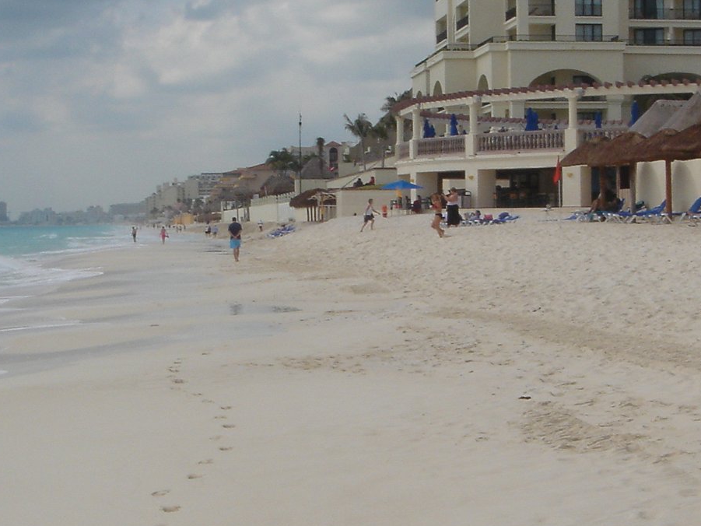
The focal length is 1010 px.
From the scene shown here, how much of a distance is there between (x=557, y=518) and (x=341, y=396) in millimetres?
4158

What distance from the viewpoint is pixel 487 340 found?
12.4 meters

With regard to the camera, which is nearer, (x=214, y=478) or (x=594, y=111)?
(x=214, y=478)

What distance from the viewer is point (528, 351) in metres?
11.3

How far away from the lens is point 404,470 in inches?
269

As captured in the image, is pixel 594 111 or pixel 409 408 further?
pixel 594 111

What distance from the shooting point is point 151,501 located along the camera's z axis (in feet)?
21.6

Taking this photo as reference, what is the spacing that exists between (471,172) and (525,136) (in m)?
3.12

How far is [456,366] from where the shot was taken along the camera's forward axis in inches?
417

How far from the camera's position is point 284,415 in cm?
888

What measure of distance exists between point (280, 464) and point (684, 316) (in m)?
7.24

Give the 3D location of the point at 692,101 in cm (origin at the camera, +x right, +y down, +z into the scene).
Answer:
(1059, -497, 3137)

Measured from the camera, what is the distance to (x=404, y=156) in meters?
52.1

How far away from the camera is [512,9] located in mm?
57319

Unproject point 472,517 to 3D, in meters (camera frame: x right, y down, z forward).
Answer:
(0.70, 1.46, 5.71)

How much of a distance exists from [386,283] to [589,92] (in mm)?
28918

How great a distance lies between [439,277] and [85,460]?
14.8 meters

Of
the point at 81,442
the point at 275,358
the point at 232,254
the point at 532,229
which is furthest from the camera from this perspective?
the point at 232,254

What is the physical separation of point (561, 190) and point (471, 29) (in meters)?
21.6

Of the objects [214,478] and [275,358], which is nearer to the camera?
[214,478]

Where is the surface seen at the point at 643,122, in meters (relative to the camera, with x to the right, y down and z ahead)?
(9.54, -4.54, 32.97)

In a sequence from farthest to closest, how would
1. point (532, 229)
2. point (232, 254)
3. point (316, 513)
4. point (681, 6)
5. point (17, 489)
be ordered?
point (681, 6)
point (232, 254)
point (532, 229)
point (17, 489)
point (316, 513)

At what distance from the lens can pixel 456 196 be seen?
136 ft
